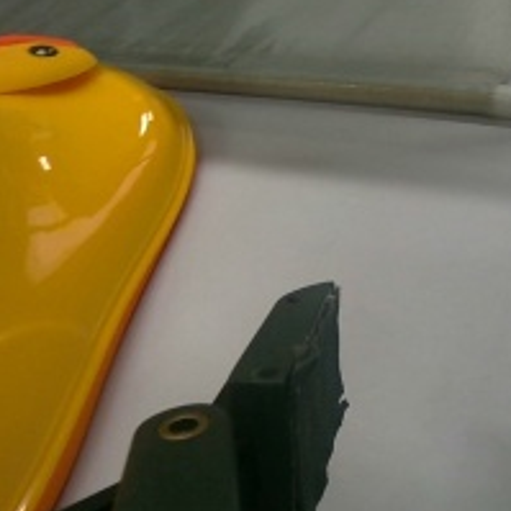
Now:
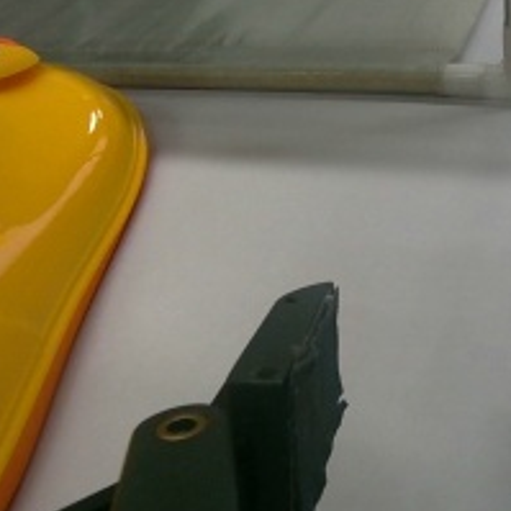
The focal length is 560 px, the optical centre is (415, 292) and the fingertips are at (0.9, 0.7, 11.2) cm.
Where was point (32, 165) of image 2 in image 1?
[87, 166]
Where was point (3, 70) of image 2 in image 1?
[63, 72]
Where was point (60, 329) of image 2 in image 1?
[108, 334]
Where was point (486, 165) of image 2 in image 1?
out of view
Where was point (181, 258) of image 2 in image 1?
[224, 266]
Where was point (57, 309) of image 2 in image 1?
[106, 313]
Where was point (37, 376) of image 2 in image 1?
[85, 379]
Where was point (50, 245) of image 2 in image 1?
[100, 248]
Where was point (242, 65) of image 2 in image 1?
[291, 74]
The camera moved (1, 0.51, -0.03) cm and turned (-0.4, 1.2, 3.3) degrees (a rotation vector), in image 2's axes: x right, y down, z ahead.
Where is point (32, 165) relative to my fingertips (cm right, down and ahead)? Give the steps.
In image 1: (87, 166)
Lens distortion: small
Without the rotation = (87, 166) rotated by (0.4, -1.2, -3.3) degrees = (64, 180)
Shift in x = 64 - 32 = 32 px
Pixels from centre = 64 - 415 = -351 px
Depth = (focal length * move right - pixels from centre * move ahead) / shift = (560 * 1 - (-351) * (-0.03)) / 32 = (560 - 10.53) / 32 = 549.47 / 32 = 17.2 cm
Right of the camera = (x - centre x) * depth / focal length = (32 - 415) * 17.2 / 560 = -11.8 cm
Down from the camera = (y - centre y) * depth / focal length = (165 - 292) * 17.2 / 560 = -3.9 cm
Offset = (right, down, depth) - fingertips = (-11.8, -3.9, 17.2) - (0.9, 0.7, 11.2) = (-12.7, -4.6, 6.0) cm
Between the fingers? no
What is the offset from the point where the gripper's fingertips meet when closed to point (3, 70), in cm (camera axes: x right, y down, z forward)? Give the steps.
In image 1: (63, 72)
Lens distortion: small
Without the rotation = (63, 72) rotated by (0.4, -1.2, -3.3) degrees = (33, 86)
Shift in x = 33 - 3 = 30 px
Pixels from centre = 33 - 415 = -382 px
Depth = (focal length * move right - pixels from centre * move ahead) / shift = (560 * 1 - (-382) * (-0.03)) / 30 = (560 - 11.46) / 30 = 548.54 / 30 = 18.3 cm
Right of the camera = (x - centre x) * depth / focal length = (3 - 415) * 18.3 / 560 = -13.5 cm
Down from the camera = (y - centre y) * depth / focal length = (70 - 292) * 18.3 / 560 = -7.3 cm
Offset = (right, down, depth) - fingertips = (-13.5, -7.3, 18.3) - (0.9, 0.7, 11.2) = (-14.4, -8.0, 7.1) cm
Between the fingers? no
